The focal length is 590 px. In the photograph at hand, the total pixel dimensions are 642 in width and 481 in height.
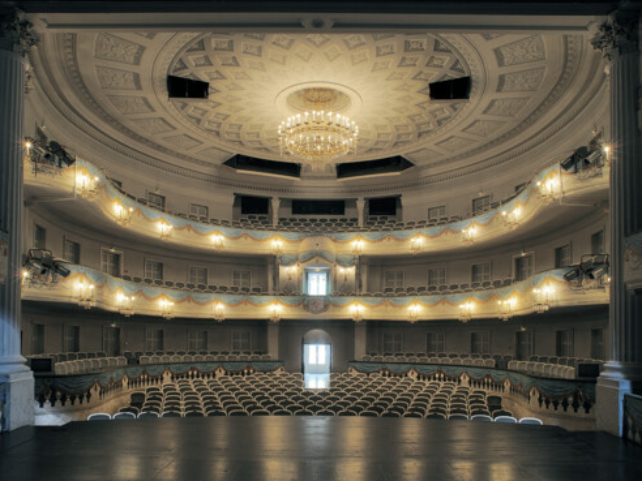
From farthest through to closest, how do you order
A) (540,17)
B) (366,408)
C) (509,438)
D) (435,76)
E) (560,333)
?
(560,333) > (435,76) > (366,408) > (540,17) > (509,438)

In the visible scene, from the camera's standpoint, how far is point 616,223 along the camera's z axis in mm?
11309

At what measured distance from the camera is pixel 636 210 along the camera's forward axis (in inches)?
440

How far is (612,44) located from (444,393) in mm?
11487

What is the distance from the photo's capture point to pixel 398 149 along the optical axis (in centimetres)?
2913

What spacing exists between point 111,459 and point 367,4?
933 cm

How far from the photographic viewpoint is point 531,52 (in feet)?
59.7

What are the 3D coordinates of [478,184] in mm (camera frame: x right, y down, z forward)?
(8070, -2880, 30246)

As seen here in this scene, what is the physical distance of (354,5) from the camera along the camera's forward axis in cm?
1164

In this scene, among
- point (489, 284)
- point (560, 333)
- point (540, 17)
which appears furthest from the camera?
point (489, 284)

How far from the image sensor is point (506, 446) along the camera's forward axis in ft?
30.1

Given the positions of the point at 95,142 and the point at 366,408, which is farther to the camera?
the point at 95,142

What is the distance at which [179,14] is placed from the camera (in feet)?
39.2

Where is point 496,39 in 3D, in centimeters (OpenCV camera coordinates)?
(522, -598, 1753)

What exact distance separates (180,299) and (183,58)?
12915mm

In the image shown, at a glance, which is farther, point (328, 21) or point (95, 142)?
point (95, 142)

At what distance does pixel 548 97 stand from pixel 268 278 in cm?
1817

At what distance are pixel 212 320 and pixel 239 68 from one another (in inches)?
655

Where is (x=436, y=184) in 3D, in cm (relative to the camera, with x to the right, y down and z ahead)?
(636, -309, 3243)

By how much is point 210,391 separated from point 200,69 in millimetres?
10695

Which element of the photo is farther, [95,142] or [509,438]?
[95,142]

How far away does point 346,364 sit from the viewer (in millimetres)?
33702

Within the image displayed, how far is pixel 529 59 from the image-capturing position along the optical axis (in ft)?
61.1
